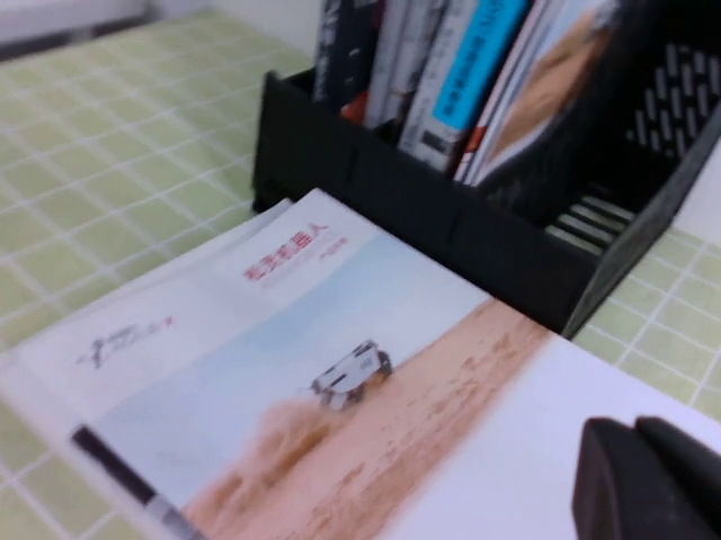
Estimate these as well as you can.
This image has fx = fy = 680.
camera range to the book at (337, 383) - 13.3 in
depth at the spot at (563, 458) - 12.7 in
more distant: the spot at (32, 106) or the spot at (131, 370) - the spot at (32, 106)
